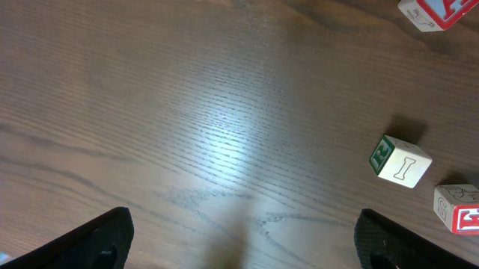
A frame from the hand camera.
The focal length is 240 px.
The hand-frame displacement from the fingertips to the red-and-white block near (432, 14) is 125 mm to the right, 74 mm up and 105 mm forward.
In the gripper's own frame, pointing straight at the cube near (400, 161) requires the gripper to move down.
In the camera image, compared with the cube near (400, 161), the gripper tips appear lower.
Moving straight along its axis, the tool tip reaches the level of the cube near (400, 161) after 95 mm.
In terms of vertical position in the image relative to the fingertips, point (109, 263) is further down.
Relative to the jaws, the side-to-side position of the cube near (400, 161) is 128 mm to the right.
